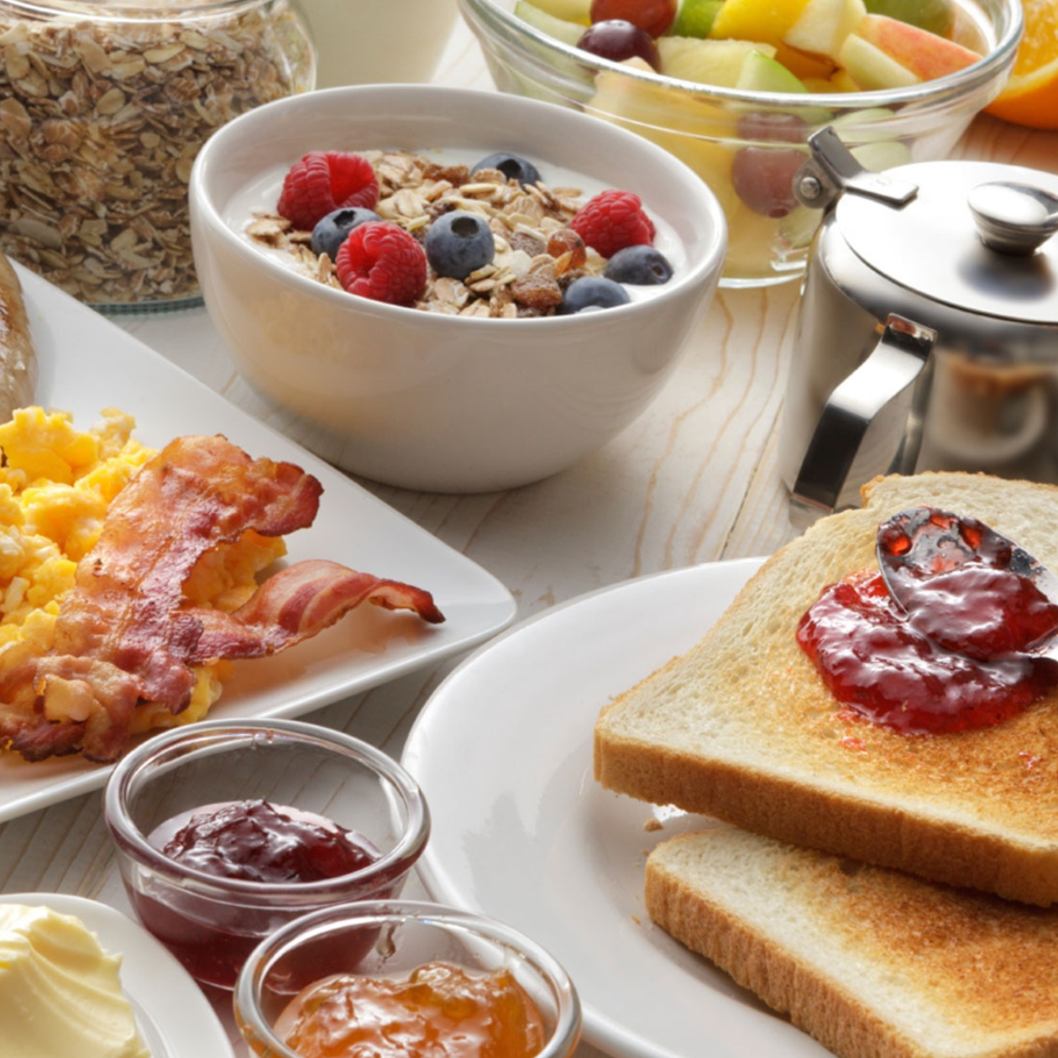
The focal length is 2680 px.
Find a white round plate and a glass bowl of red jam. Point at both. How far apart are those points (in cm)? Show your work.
White round plate: pixel (599, 838), depth: about 58.7 cm
Glass bowl of red jam: pixel (255, 835), depth: about 53.3 cm
Offset in the image plane: about 6.6 cm
Depth offset = 58.7 - 53.3 = 5.4 cm
Distance = sqrt(offset in the image plane^2 + depth offset^2) = sqrt(6.6^2 + 5.4^2) = 8.5 cm
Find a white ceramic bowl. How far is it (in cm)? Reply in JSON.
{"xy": [442, 360], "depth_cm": 66.8}
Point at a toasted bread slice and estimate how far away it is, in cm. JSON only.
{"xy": [955, 780], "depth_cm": 58.2}
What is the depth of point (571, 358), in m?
0.68
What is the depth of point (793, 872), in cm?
56.5
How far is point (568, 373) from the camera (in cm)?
68.0
